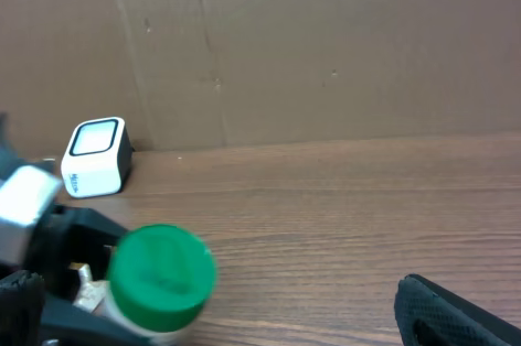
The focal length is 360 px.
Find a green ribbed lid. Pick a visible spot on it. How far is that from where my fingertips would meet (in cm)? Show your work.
Where the fingertips would meet: at (225, 291), depth: about 9.5 cm
Green ribbed lid: at (161, 272), depth: about 21.9 cm
Ahead = object depth - fingertip depth = 21.9 - 9.5 = 12.4 cm
Right of the fingertips: about -3.9 cm
Down from the fingertips: about 3.4 cm
Distance = sqrt(ahead^2 + right^2 + down^2) = sqrt(12.4^2 + (-3.9)^2 + 3.4^2) = 13.4 cm
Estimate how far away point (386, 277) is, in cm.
32.7
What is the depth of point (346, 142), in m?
0.591
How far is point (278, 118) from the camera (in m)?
0.615
